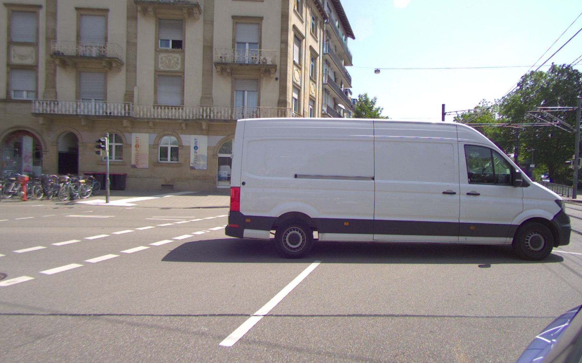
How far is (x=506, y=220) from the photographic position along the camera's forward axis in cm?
603

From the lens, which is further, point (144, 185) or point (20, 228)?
point (144, 185)

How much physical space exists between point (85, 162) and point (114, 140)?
4934 mm

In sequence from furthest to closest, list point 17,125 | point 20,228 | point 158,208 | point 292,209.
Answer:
point 17,125 > point 158,208 > point 20,228 > point 292,209

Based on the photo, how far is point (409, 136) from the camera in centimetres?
606

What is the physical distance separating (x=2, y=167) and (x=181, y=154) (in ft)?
38.2

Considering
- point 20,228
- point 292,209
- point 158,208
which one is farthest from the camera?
point 158,208

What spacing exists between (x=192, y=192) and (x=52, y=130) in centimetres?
994

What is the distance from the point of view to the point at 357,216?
593 centimetres

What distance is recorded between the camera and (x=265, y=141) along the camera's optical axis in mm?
5997

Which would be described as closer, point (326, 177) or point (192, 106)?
point (326, 177)

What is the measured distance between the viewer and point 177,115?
69.4 ft

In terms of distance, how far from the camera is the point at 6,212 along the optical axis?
1194 centimetres

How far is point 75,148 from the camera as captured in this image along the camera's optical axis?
2279cm

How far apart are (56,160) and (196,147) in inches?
357

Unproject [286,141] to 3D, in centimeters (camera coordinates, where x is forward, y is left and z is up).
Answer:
(601, 8, 71)

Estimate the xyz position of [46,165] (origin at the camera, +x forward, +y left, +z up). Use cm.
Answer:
(2079, 1584, 103)

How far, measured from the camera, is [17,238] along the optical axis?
7334mm

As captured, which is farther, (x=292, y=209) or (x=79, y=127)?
(x=79, y=127)

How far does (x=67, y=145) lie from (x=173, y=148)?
291 inches

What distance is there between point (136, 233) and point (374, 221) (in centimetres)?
573

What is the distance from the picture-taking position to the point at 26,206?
1390 cm

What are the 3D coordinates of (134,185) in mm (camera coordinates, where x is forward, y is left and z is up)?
(21240, 10292, -265)
